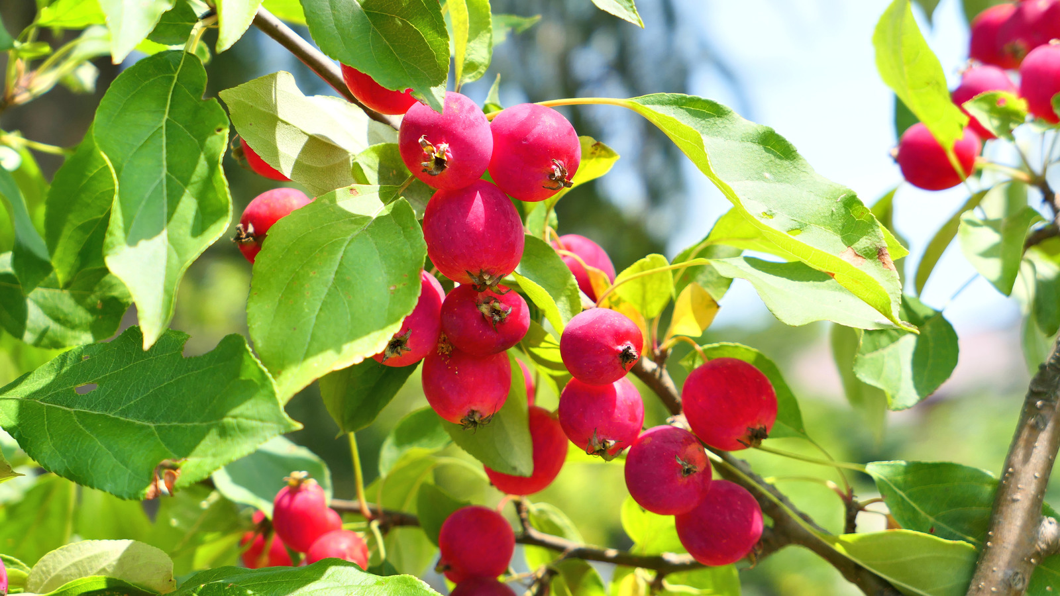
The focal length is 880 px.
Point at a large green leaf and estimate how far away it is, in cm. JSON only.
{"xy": [162, 179], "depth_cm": 19.1}
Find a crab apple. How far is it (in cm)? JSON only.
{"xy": [473, 234], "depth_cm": 20.6}
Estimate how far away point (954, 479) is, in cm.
26.9
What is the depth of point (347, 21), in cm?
20.9
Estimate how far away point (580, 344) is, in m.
0.227
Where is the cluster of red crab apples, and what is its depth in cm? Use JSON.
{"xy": [503, 320], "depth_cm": 22.0}
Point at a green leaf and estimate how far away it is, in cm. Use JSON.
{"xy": [782, 195], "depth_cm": 21.6}
